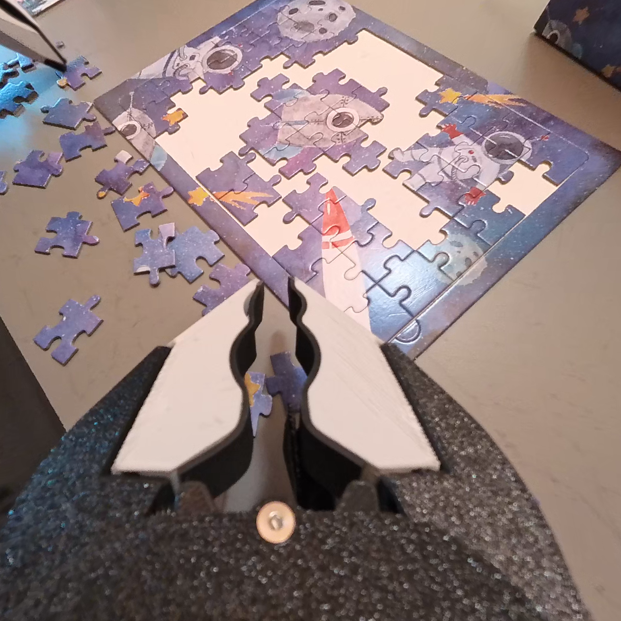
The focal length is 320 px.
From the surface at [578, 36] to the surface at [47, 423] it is 0.404 metres.
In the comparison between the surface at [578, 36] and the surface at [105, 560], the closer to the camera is the surface at [105, 560].
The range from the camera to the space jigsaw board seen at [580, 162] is 0.216 metres.
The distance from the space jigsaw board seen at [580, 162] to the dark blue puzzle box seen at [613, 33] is 0.090 metres.
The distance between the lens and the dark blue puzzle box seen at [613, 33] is 0.228 metres.
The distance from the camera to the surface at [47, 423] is 0.149 metres.
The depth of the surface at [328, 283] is 0.187 metres.
